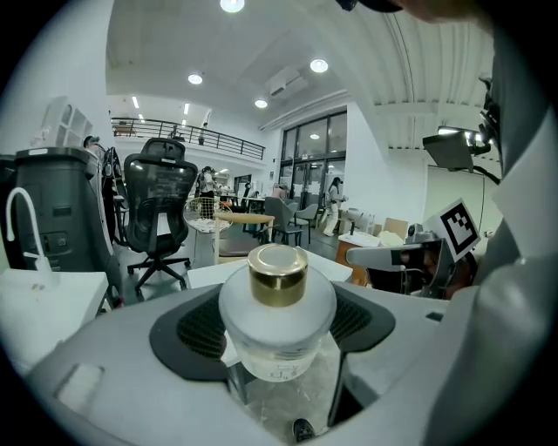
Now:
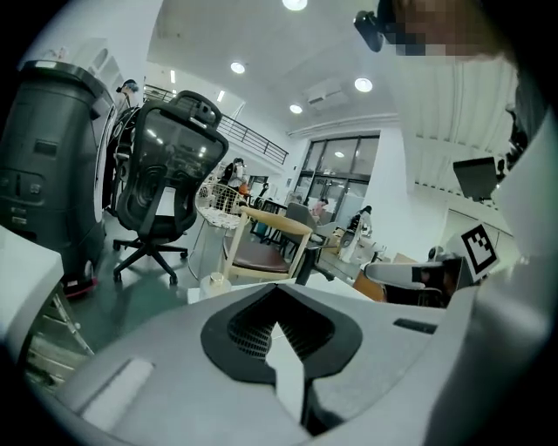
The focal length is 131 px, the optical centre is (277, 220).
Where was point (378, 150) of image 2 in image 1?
[348, 125]
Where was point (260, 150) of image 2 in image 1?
[236, 151]
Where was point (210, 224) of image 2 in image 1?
[201, 232]
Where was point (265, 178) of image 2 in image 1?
[249, 176]
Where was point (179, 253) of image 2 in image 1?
[183, 263]
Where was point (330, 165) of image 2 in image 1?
[308, 148]
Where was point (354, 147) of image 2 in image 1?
[325, 127]
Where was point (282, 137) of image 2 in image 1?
[255, 133]
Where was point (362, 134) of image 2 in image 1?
[330, 113]
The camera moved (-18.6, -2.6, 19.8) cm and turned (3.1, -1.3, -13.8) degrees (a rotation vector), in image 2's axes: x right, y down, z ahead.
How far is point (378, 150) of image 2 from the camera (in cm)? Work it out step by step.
Same point in image 1: (348, 125)
Lens distortion: too large to triangulate
Depth by eye ≈ 325.7 cm
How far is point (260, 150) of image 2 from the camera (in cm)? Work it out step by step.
Same point in image 1: (236, 151)
Lens distortion: too large to triangulate
Depth by eye ≈ 559.1 cm
